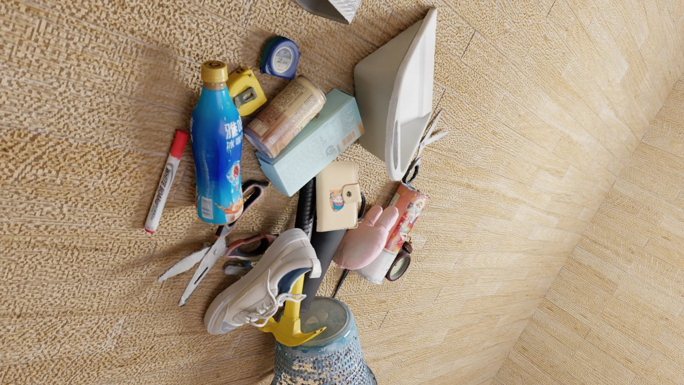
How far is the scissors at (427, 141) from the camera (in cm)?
100.4
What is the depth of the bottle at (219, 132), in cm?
63.1
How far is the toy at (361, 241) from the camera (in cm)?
95.2
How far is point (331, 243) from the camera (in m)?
0.862
